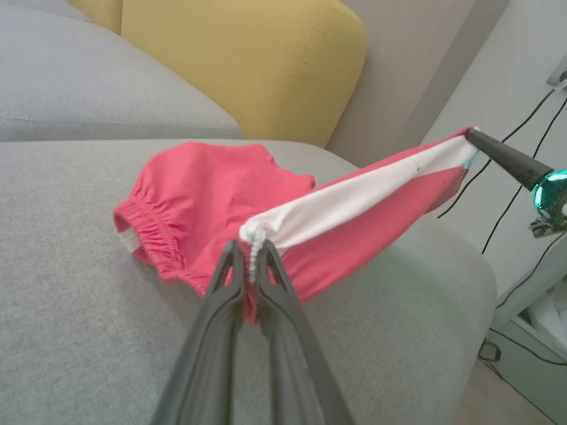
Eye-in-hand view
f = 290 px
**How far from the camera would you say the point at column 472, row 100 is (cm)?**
Its depth is about 95.9 cm.

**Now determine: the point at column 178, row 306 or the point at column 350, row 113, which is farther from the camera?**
The more distant is the point at column 350, row 113.

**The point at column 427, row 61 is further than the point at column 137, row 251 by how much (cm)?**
Estimated 61.9 cm.

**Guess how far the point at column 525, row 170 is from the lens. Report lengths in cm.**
About 26.2 cm from the camera.

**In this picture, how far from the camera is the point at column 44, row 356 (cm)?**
13.9 cm, roughly.

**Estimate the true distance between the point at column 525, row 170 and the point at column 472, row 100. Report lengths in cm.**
Roughly 85.2 cm.

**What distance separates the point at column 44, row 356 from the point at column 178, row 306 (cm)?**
I get 8.2 cm.

